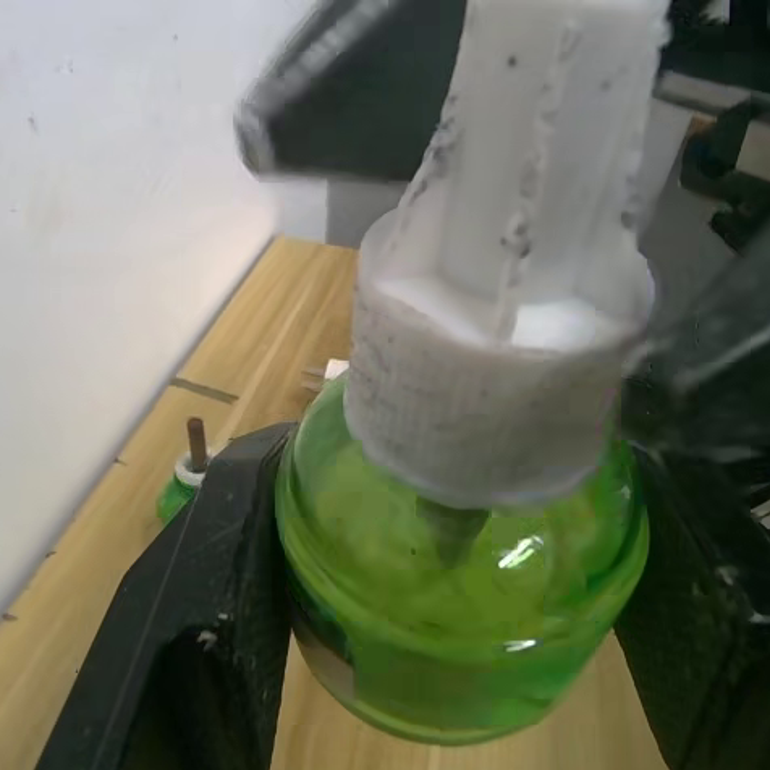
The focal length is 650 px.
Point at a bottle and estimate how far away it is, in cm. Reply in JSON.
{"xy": [461, 566], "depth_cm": 6.0}
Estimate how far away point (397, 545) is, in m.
0.06
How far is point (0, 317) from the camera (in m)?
0.26
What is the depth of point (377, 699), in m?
0.07
